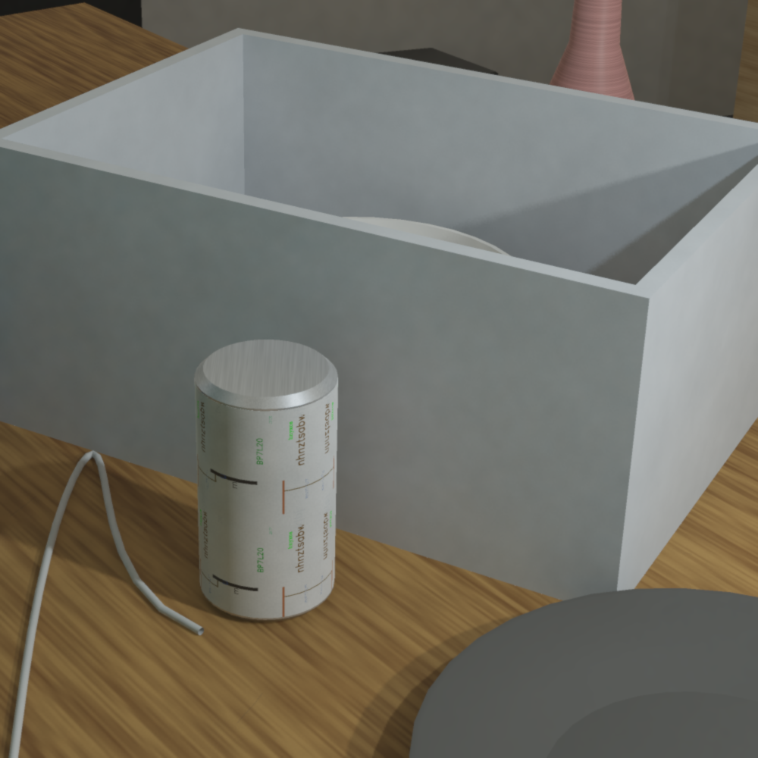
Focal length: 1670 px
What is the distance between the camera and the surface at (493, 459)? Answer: Close to 81.0 cm.
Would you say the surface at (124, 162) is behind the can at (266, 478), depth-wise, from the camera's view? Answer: Yes.
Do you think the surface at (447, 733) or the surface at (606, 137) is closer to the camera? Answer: Should be the surface at (447, 733).
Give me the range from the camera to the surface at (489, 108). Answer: Around 101.8 cm.
